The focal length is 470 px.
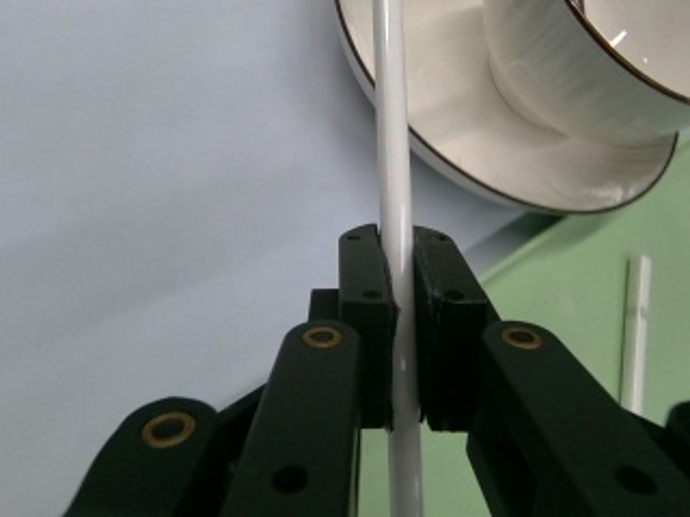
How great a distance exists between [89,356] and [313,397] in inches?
4.48

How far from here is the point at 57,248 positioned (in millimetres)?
151

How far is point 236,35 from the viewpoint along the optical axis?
0.640 ft

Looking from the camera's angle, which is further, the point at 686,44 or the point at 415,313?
the point at 686,44

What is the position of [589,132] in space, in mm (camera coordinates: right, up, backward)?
(97, 50, -185)

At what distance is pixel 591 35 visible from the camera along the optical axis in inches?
5.96

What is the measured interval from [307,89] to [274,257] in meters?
0.076

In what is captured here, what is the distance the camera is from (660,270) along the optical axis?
231 millimetres

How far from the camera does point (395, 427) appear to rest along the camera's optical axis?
91mm

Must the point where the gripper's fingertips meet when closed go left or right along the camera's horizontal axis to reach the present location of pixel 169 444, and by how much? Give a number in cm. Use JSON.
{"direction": "left", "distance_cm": 3.1}

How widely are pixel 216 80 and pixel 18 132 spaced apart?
72 millimetres

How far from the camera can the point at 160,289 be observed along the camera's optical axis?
0.515 ft

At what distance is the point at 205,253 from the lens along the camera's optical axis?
0.542 feet

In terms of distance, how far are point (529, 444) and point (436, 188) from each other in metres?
0.156

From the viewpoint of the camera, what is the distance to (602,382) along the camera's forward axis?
0.656 ft

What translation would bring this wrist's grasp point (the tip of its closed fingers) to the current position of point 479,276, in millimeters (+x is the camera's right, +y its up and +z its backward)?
(47, -6, -86)

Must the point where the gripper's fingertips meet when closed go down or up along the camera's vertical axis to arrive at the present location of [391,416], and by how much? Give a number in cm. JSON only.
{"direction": "down", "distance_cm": 2.8}

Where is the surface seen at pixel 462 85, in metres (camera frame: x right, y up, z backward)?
(0.055, 0.081, -0.217)

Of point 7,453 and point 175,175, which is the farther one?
point 175,175

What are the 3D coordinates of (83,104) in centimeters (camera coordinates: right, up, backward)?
(-9.4, 5.5, -16.7)

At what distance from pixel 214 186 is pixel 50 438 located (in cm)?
9.6

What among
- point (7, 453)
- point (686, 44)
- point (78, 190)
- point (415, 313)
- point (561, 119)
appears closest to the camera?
point (415, 313)

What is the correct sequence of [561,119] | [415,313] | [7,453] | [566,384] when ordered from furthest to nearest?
[561,119]
[7,453]
[415,313]
[566,384]

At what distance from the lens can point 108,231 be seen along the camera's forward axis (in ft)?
0.515

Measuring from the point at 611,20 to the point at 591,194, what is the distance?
91mm

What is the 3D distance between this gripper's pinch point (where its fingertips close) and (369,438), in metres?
0.077

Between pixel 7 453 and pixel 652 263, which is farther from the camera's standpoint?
pixel 652 263
